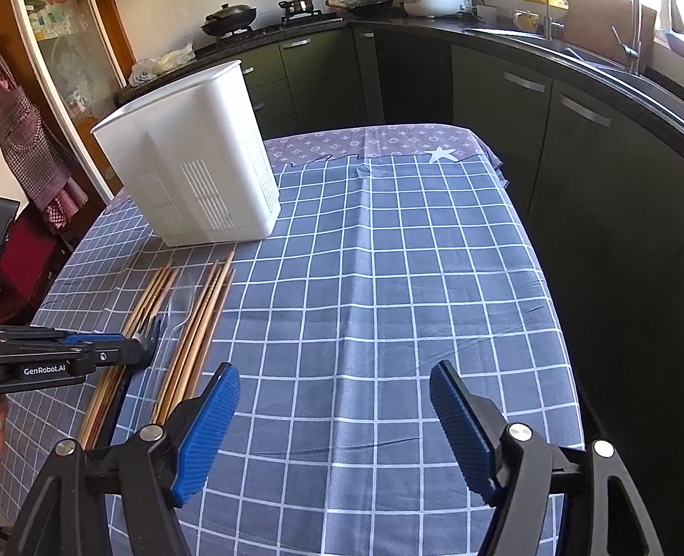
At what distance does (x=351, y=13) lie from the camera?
4.421ft

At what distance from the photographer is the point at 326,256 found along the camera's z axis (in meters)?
0.264

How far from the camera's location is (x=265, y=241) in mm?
294

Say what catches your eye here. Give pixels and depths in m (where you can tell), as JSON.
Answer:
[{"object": "red chair", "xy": [26, 258]}, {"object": "utensil holder", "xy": [198, 164], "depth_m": 0.227}]

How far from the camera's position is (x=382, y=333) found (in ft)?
0.692

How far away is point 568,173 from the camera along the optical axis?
21.72 inches

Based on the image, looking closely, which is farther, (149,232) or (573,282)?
(573,282)

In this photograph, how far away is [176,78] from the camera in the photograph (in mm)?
1250

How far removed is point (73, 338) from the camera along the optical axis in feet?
0.546

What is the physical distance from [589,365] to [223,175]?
2.924 ft

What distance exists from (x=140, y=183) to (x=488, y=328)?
311 mm

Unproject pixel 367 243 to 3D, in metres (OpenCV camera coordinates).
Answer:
(0.021, -0.029, 0.267)

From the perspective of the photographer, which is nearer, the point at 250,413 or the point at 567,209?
the point at 250,413

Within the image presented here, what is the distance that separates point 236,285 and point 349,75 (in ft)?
5.580

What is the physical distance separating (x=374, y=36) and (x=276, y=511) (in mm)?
1594

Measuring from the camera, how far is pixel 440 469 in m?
0.148

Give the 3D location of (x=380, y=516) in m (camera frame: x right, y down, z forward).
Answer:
(0.022, 0.126, 0.136)

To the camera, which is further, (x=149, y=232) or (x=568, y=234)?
(x=568, y=234)
